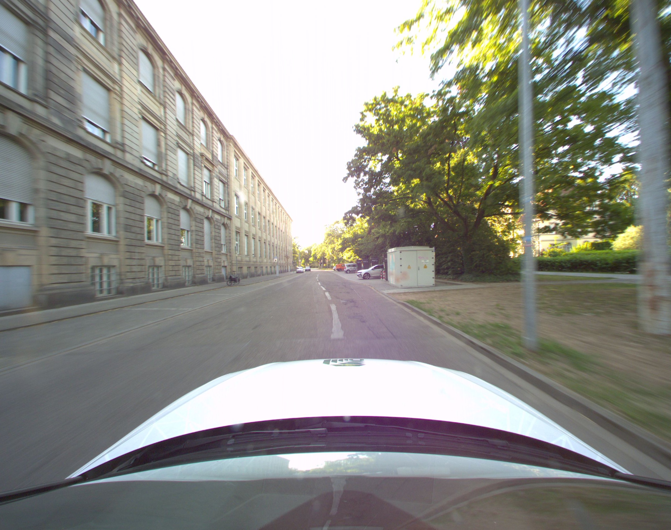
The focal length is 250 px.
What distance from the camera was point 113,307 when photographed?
378 inches

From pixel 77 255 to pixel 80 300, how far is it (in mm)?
1812

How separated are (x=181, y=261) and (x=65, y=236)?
8294mm

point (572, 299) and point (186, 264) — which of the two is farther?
point (186, 264)

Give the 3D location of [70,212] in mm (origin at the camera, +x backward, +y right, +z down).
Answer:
(-10147, -10917, -2023)

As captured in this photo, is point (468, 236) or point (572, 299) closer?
point (572, 299)

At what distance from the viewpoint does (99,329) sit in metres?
6.71

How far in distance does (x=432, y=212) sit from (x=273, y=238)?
37.1 meters

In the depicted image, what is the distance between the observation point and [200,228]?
814 inches

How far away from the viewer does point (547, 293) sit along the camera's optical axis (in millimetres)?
8487

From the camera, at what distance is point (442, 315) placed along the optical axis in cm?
679

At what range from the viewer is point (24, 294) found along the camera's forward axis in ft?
28.4

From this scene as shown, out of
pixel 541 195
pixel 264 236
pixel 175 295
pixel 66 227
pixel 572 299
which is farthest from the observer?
pixel 264 236

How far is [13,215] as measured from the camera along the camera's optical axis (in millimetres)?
8676

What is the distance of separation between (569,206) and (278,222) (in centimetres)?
4995

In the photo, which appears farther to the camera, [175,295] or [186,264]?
[186,264]

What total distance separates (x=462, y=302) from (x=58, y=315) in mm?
13083

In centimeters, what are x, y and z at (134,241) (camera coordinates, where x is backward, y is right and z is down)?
(-1348, -1105, -116)

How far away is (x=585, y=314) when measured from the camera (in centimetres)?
571

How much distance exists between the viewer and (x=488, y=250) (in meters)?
16.2

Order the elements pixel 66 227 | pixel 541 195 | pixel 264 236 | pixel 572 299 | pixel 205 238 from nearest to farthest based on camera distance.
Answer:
pixel 572 299 < pixel 66 227 < pixel 541 195 < pixel 205 238 < pixel 264 236

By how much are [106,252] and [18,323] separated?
19.4 feet

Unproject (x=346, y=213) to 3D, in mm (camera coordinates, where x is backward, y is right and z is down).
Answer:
(-20216, 523, -3986)
